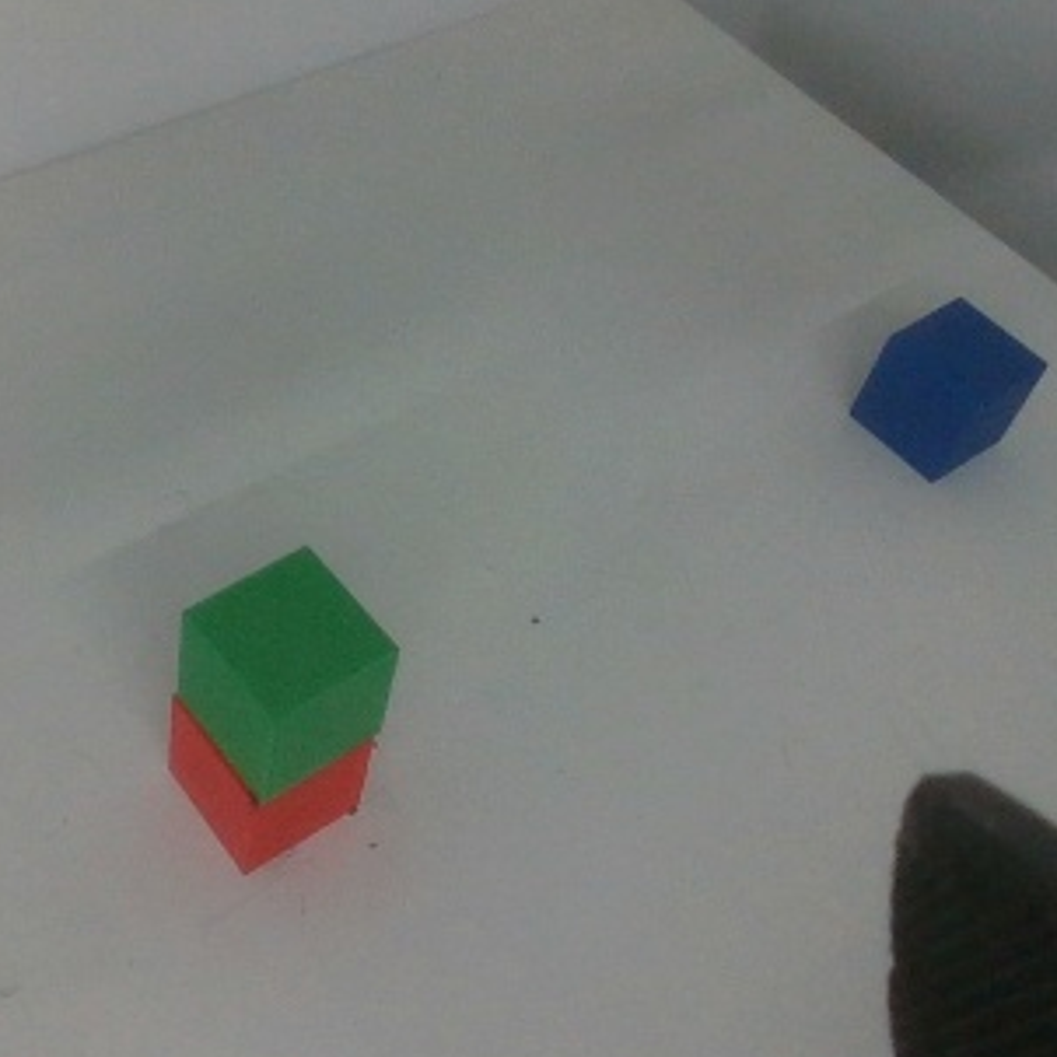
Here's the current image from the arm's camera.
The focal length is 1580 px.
So in this shot, is the matte blue cube at x=953, y=379 right or left of the green cube at x=281, y=645?
=> right
Is the matte blue cube at x=953, y=379 wider than what fits between fingers that open to 4 cm? (yes/no)
=> yes
Hey, can you tell me if the green cube at x=281, y=645 is wider than 10 cm? (yes/no)
=> no
The direction from the green cube at x=281, y=645 to the matte blue cube at x=953, y=379 in the image: down or up?
=> up
